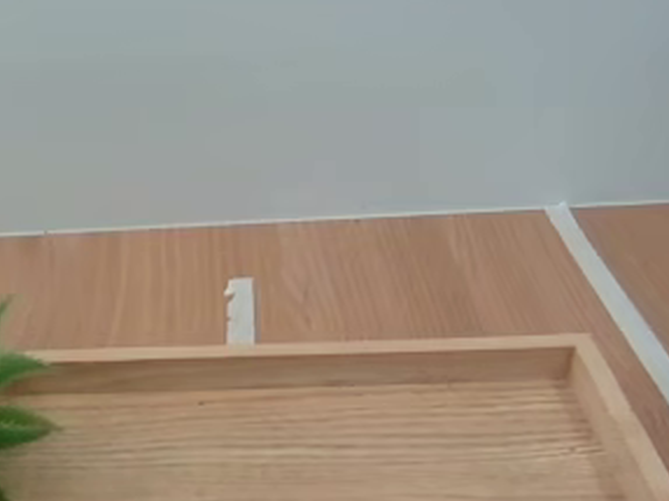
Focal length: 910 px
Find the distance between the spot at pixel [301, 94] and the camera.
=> 17.8 inches from the camera.
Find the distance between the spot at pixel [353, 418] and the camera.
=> 12.9 inches from the camera.
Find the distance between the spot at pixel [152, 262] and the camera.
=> 17.6 inches from the camera.
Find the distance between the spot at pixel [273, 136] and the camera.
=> 18.2 inches from the camera.
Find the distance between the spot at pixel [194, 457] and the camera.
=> 12.0 inches from the camera.
